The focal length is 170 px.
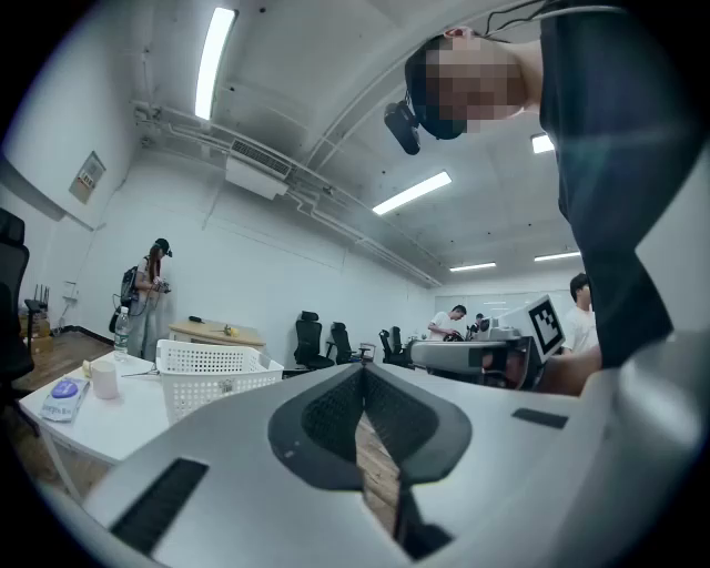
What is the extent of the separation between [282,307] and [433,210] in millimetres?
3630

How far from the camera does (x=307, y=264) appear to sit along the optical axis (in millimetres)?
3054

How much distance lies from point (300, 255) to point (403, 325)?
11.399 ft

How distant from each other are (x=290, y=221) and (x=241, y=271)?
1.25 meters

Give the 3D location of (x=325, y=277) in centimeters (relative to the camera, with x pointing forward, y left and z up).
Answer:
(327.4, 64.3, 9.2)

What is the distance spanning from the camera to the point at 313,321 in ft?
9.50

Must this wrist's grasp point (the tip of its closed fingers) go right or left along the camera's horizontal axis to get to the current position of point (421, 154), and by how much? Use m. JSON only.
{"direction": "right", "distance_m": 0.958}

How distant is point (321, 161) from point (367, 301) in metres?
3.02

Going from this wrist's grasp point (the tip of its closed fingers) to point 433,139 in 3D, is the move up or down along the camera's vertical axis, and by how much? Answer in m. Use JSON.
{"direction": "up", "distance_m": 2.092}

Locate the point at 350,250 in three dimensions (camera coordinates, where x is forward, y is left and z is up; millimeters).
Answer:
(3743, 183, 735)

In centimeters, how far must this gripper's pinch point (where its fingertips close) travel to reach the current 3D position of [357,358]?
302.9

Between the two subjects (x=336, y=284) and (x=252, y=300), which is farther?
(x=336, y=284)

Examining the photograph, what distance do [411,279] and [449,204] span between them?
2674mm

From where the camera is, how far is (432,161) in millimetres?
2197

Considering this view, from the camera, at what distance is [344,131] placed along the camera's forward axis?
1.84m

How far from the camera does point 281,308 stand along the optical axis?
2661 millimetres

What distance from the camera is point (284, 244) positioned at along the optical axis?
2791 millimetres

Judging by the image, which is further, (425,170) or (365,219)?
(365,219)

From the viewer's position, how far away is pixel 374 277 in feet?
13.68

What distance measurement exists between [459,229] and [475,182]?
156.6 centimetres

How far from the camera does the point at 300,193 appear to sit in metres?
2.40

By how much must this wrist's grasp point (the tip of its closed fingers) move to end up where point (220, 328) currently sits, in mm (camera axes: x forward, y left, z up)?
(1543, 1675, -509)

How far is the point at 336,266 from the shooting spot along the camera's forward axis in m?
3.47

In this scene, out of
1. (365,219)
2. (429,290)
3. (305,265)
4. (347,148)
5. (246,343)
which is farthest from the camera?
(429,290)

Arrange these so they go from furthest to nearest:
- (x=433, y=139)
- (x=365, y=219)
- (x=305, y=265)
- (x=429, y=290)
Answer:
(x=429, y=290) > (x=365, y=219) > (x=305, y=265) > (x=433, y=139)

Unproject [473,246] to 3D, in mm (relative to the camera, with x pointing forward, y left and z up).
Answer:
(4363, -3421, 1065)

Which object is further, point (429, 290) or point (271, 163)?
point (429, 290)
